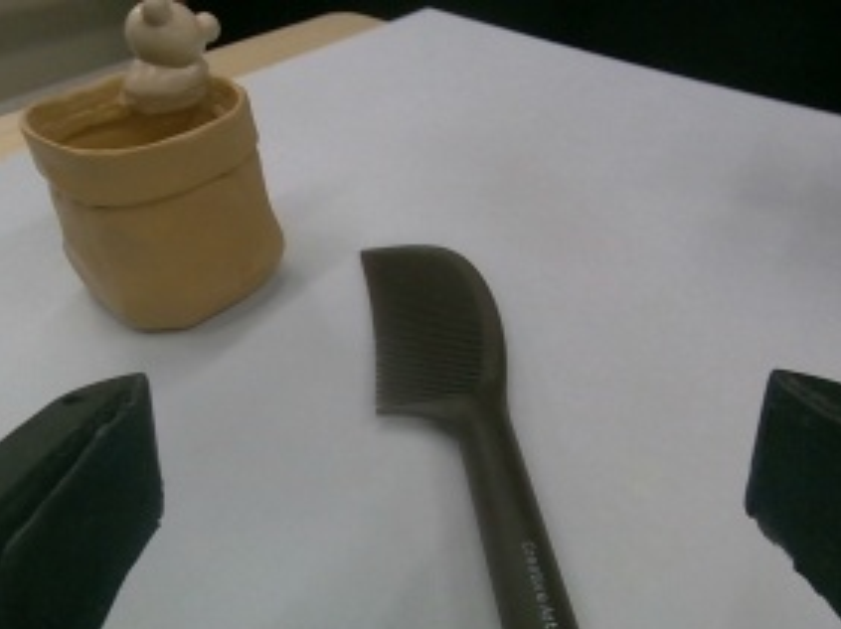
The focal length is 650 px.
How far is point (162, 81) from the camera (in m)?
0.237
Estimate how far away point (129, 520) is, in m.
0.081
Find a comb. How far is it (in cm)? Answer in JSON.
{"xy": [433, 308], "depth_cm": 26.6}
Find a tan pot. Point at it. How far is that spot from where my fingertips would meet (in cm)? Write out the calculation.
Where the fingertips would meet: pixel (443, 401), depth: about 11.4 cm
Tan pot: pixel (156, 177), depth: about 21.0 cm
Ahead = object depth - fingertip depth = 21.0 - 11.4 = 9.6 cm
Right of the fingertips: about -8.5 cm
Down from the fingertips: about -6.6 cm
Total distance = sqrt(ahead^2 + right^2 + down^2) = sqrt(9.6^2 + (-8.5)^2 + (-6.6)^2) = 14.4 cm
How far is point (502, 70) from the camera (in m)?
0.479
